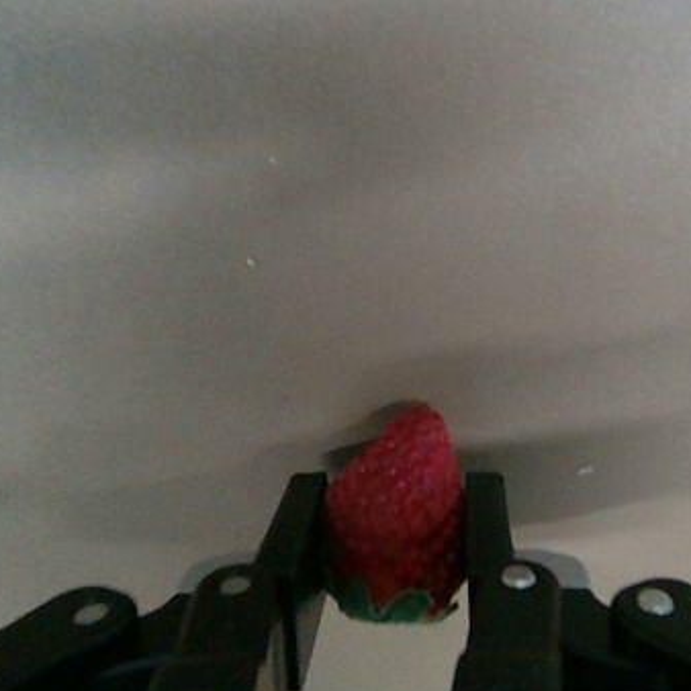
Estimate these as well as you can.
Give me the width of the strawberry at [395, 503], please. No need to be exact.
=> 1 inch wide.
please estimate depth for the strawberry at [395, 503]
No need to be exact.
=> 6 inches or so.
